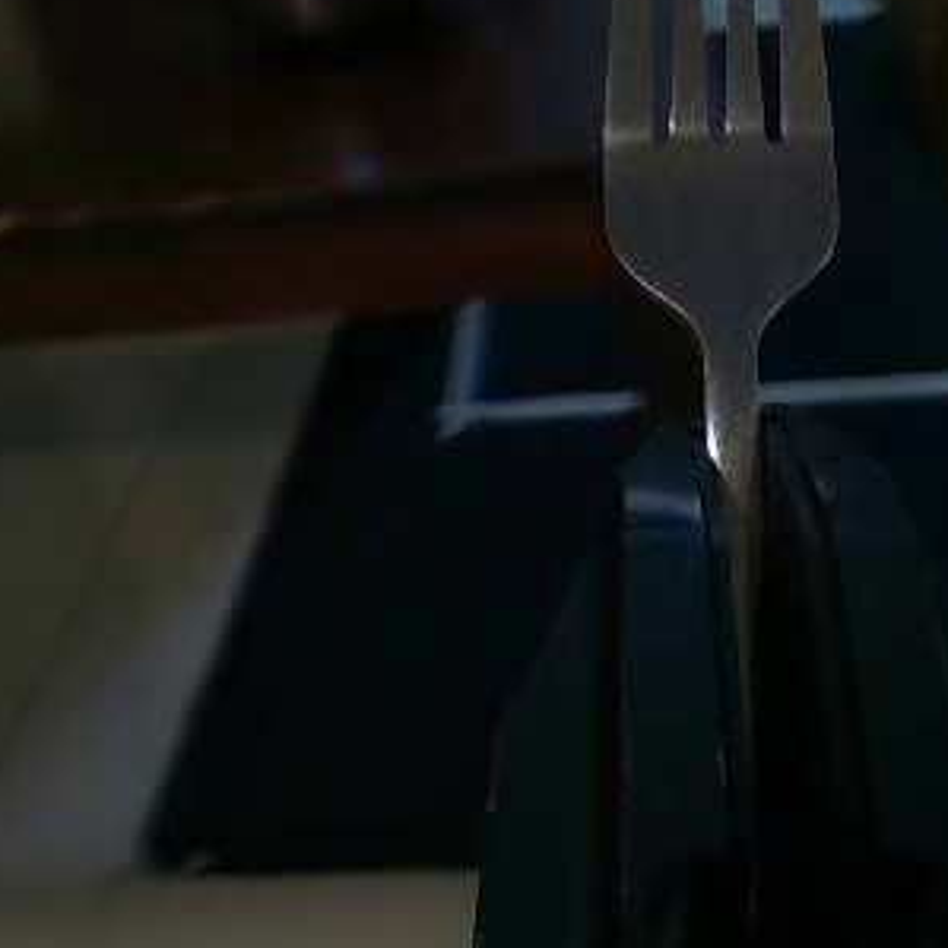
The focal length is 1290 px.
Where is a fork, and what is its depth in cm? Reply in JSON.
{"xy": [724, 217], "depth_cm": 12.2}
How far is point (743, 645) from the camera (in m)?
0.088
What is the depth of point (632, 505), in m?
0.088
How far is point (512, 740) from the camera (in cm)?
7.4
